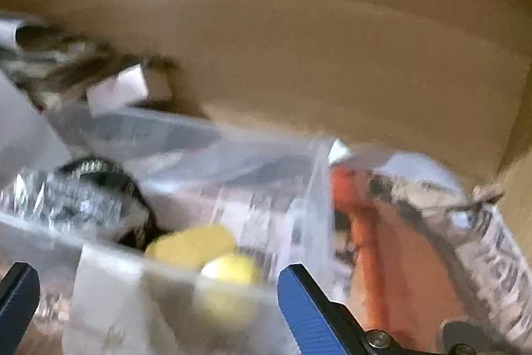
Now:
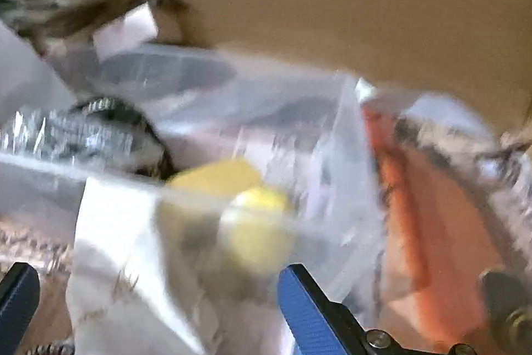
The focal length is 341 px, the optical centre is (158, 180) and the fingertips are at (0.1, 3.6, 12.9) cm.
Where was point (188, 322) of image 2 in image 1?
out of view
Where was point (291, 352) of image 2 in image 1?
out of view
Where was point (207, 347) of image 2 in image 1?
out of view
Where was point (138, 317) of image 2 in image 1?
out of view
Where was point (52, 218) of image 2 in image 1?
[48, 270]
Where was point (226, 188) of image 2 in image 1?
[202, 253]
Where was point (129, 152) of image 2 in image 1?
[118, 217]
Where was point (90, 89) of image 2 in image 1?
[83, 144]
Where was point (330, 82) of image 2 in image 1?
[307, 143]
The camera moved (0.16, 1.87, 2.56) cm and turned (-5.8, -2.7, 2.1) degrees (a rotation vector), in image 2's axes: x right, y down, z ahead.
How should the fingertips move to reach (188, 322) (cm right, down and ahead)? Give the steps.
In image 1: out of view, so can't triangulate
Depth by eye ≈ 12.3 cm
Right of the camera ≈ 1.1 cm
Down from the camera ≈ 5.5 cm
From the fingertips = (right, down, depth) − fingertips = (1.1, 5.5, 12.3) − (0.1, 3.6, 12.9) = (1.0, 1.9, -0.6) cm
Would closing now pinch that exact spot? maybe
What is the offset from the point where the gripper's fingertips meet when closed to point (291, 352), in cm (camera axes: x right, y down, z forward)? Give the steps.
In image 1: out of view, so can't triangulate
Depth by eye ≈ 14.8 cm
Right of the camera ≈ 6.8 cm
Down from the camera ≈ 8.7 cm
From the fingertips = (right, down, depth) − fingertips = (6.8, 8.7, 14.8) − (0.1, 3.6, 12.9) = (6.7, 5.1, 1.9) cm
Would closing now pinch that exact spot? no
